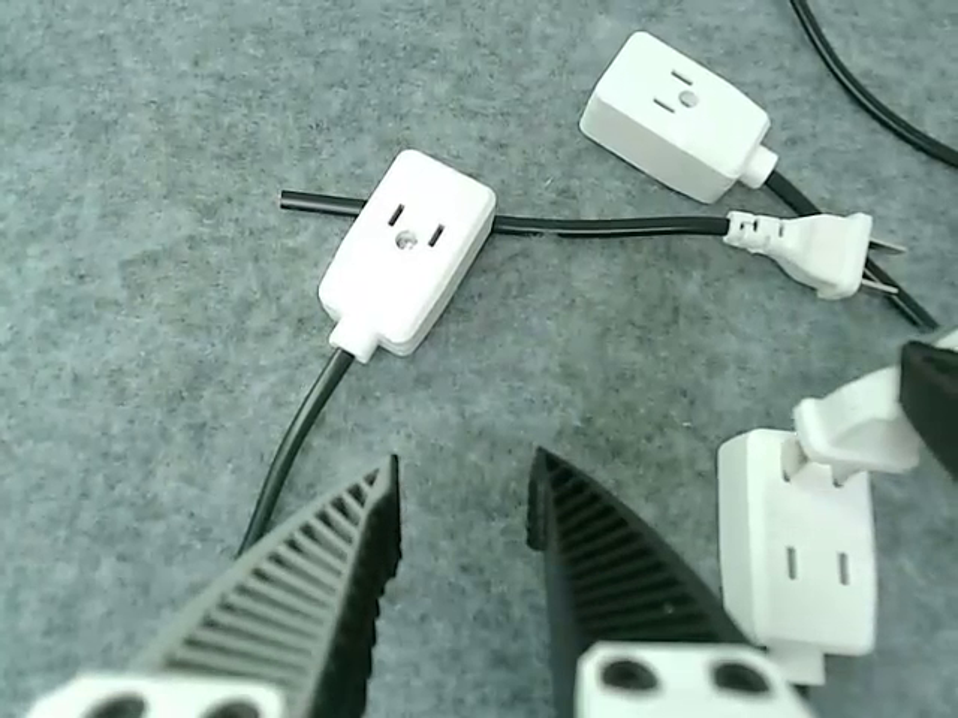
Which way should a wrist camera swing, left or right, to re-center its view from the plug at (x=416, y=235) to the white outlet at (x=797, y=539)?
right
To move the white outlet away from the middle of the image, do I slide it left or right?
right
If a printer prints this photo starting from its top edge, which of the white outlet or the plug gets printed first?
the plug
